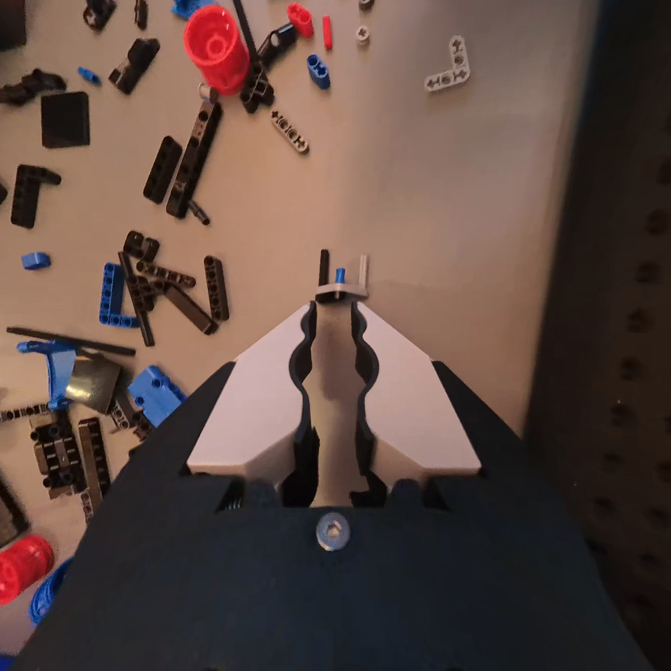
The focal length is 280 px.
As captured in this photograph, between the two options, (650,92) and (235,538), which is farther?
(650,92)

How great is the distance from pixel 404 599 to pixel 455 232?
16.0 centimetres

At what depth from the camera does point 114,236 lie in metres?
0.184

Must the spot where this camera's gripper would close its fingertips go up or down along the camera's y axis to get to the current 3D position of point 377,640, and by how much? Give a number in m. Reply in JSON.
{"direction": "down", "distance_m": 0.057}

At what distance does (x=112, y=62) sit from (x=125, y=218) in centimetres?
9.9

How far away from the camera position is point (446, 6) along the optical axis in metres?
0.153

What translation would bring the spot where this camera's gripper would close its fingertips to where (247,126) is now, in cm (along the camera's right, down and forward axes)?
(-5.3, -11.1, 1.8)

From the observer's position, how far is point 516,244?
0.152 meters

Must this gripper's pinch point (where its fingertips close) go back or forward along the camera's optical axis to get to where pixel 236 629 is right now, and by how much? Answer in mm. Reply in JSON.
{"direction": "back", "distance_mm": 113}

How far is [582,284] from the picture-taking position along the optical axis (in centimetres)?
13.4

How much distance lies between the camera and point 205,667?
0.036 metres

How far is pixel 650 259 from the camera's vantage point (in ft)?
0.413

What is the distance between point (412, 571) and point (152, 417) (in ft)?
0.599

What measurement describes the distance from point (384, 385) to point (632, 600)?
17.0 centimetres

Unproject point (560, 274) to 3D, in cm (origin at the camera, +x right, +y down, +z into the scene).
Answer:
(11.3, -3.0, 14.2)

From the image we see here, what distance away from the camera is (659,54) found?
0.404 feet

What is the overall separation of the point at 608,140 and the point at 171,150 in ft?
0.752

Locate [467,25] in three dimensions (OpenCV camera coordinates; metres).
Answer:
(0.071, -0.167, 0.152)

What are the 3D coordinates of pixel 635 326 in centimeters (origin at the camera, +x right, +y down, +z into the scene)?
(13.6, -0.4, 12.7)

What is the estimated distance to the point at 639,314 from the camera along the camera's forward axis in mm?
127

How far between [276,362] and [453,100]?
172mm

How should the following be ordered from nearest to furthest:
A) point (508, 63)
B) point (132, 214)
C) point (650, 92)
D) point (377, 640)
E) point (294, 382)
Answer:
point (377, 640), point (294, 382), point (650, 92), point (508, 63), point (132, 214)

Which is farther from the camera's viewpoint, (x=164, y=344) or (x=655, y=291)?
(x=164, y=344)

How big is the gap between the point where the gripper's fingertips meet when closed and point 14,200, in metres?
0.223

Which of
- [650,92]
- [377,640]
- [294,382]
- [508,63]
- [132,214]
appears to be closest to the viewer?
[377,640]

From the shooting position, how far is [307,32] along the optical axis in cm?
16.0
